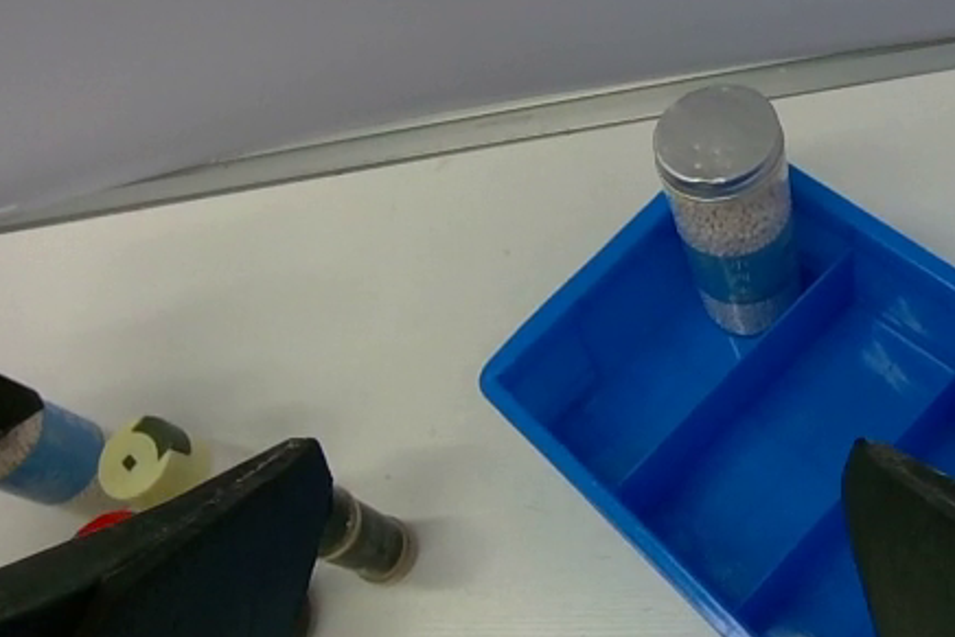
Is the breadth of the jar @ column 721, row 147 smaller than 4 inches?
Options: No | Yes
Yes
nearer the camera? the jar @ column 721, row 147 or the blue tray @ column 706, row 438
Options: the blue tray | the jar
the jar
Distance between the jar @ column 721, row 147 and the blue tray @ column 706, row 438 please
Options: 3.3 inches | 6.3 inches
6.3 inches
